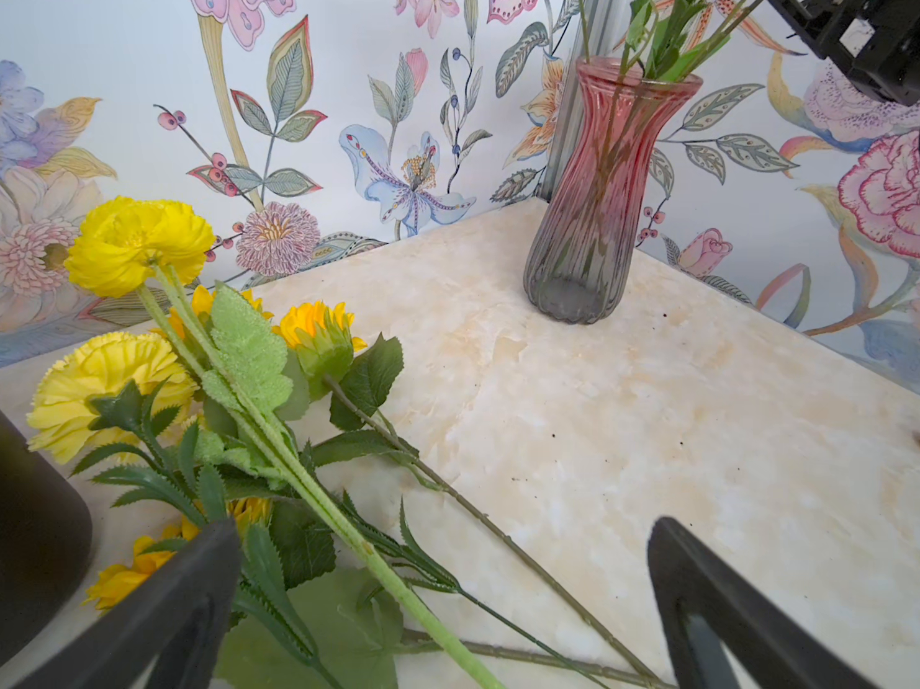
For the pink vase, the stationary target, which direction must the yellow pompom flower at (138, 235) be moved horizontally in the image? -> right
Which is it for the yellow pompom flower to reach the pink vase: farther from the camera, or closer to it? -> farther
